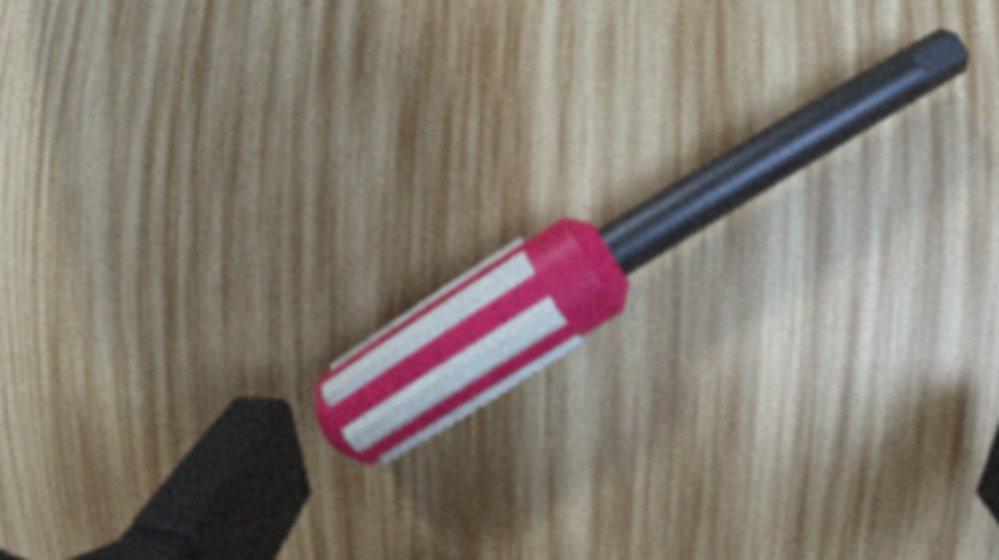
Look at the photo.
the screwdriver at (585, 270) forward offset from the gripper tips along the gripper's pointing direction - 0.8cm
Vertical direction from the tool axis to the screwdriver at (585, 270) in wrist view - up
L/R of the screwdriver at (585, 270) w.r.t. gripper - left
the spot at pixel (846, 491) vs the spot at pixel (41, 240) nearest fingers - the spot at pixel (846, 491)
